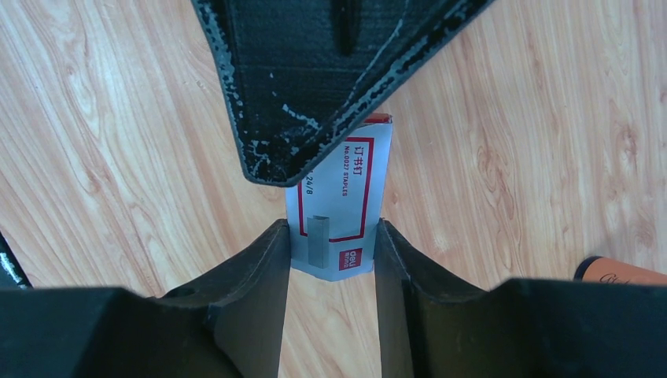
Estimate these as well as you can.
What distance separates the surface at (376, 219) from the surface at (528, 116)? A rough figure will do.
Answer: 27 cm or so.
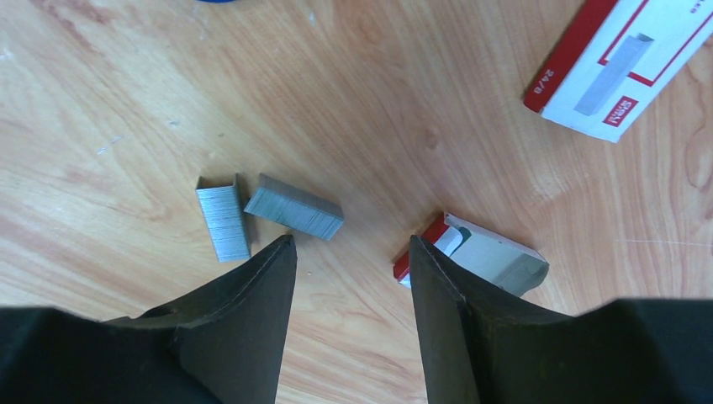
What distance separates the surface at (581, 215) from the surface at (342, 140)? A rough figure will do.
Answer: 13 cm or so.
